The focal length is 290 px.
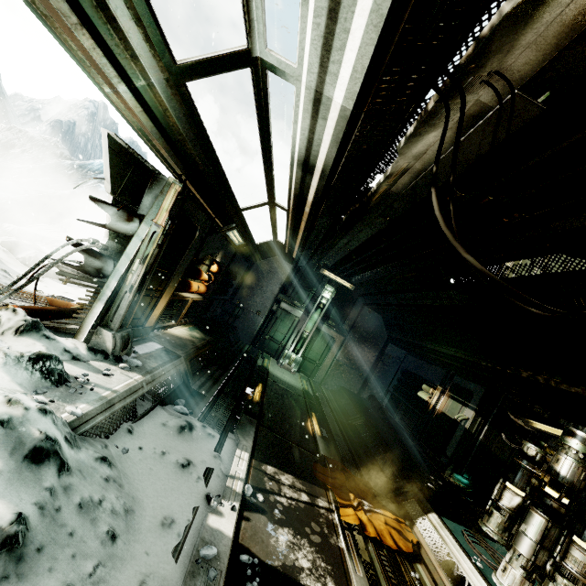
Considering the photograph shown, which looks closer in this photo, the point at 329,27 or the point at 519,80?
the point at 329,27

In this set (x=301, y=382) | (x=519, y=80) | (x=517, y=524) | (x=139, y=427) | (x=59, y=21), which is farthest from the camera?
(x=301, y=382)

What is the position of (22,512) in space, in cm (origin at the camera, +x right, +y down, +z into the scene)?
(-165, 134, 179)

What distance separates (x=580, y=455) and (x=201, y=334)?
7881 mm

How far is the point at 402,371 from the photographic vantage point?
12.9 meters

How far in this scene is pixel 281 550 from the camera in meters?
3.21

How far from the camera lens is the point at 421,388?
1105 centimetres

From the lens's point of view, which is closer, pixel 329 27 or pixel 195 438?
pixel 329 27

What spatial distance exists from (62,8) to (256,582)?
15.1ft

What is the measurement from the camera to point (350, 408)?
34.6 ft

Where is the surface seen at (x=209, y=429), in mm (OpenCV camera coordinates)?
(-1311, 2142, 4586)

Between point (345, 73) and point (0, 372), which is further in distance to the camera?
point (0, 372)

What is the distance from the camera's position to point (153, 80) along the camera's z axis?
2.39 meters

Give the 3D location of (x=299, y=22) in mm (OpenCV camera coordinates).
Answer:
(46, -1809, 1959)

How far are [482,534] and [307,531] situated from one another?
13.2ft

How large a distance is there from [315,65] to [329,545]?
5.12 m

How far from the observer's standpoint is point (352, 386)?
13.1 meters

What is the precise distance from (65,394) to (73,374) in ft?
1.50

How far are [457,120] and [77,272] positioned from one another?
4.92 meters

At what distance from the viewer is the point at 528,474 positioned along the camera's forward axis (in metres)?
4.46

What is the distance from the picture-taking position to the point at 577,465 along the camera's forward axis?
396 cm

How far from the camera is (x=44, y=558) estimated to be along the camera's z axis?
70.9 inches

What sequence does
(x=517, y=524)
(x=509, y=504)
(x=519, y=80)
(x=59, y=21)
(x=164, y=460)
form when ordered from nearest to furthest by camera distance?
(x=59, y=21)
(x=519, y=80)
(x=164, y=460)
(x=517, y=524)
(x=509, y=504)
